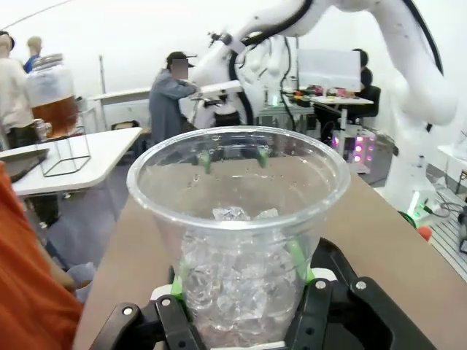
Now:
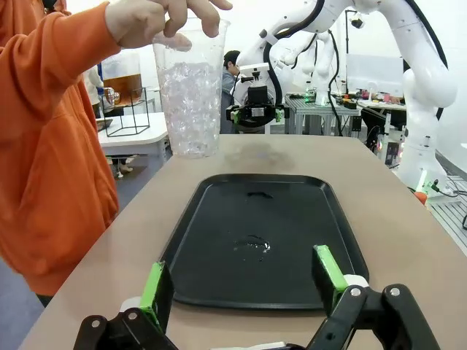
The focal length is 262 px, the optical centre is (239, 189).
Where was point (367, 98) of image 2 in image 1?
[321, 94]
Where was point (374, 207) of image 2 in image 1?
[390, 267]
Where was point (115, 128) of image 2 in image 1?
[51, 162]
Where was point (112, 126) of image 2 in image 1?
[47, 158]
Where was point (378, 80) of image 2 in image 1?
[332, 75]
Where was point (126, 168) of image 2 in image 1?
hidden
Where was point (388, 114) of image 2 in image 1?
[344, 110]
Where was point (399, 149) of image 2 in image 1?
[355, 143]
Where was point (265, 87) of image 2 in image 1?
[236, 114]
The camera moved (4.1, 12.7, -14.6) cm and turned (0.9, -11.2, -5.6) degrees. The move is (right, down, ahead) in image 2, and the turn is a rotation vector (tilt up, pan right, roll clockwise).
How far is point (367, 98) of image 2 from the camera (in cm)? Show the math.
Match in image 1: (321, 94)
Lens distortion: too large to triangulate
Estimated depth ≈ 229.4 cm
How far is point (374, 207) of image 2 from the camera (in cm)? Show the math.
Match in image 1: (390, 267)
Lens distortion: too large to triangulate
Estimated depth ≈ 45.9 cm
